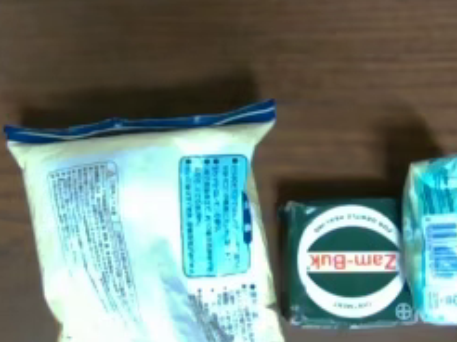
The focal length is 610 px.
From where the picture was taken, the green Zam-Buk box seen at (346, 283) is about 0.296 m away.
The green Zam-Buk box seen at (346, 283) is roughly 0.054 m across.
